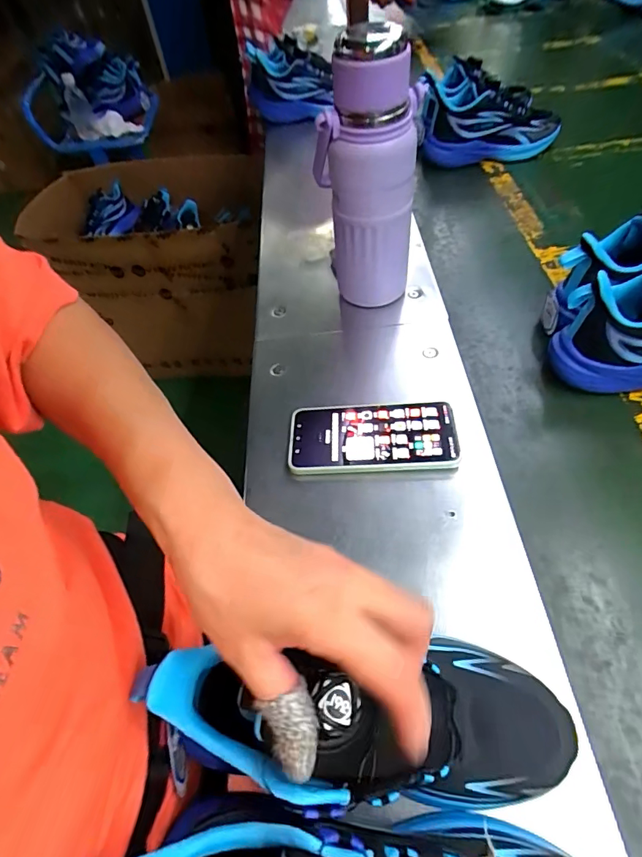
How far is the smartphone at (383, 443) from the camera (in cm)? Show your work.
Edges: (289, 442), (457, 435)
True size parallel to the image plane ≈ 16.4 cm
Size in the image = √((457 − 289)² + (442 − 435)²) = 168 px
Focal length ≈ 450 px
Distance from the camera = focal length × true size ÷ size in the image = 450 × 16.4 ÷ 168 = 43.9 cm
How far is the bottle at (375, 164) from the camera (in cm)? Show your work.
Edges: (377, 21), (352, 304)
True size parallel to the image plane ≈ 30.3 cm
Size in the image = √((377 − 352)² + (304 − 21)²) = 284 px
Distance from the camera = focal length × true size ÷ size in the image = 450 × 30.3 ÷ 284 = 48.0 cm
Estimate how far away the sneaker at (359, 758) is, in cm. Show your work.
Edges: (149, 711), (568, 711)
True size parallel to the image plane ≈ 23.8 cm
Size in the image = 568 − 149 = 419 px
Distance from the camera = focal length × true size ÷ size in the image = 450 × 23.8 ÷ 419 = 25.6 cm
